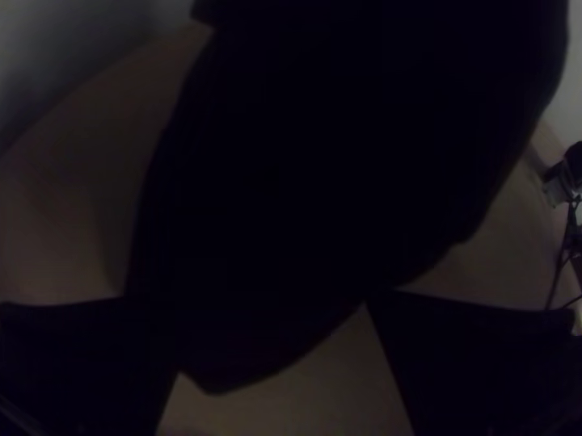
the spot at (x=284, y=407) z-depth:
221 millimeters
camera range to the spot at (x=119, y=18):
343 millimeters
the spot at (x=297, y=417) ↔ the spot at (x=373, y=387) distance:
82 millimeters
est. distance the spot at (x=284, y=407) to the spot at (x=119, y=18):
648 millimeters
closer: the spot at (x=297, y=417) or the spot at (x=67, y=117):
The spot at (x=297, y=417)
